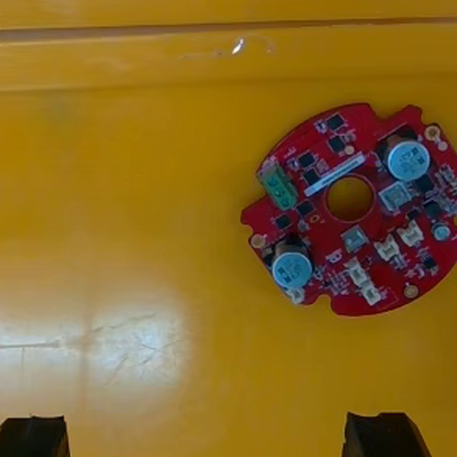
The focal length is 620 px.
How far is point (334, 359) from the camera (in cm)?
29.1
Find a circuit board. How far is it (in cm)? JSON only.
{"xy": [409, 231], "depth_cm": 25.0}
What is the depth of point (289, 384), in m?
0.296
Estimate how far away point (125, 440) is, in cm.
30.6
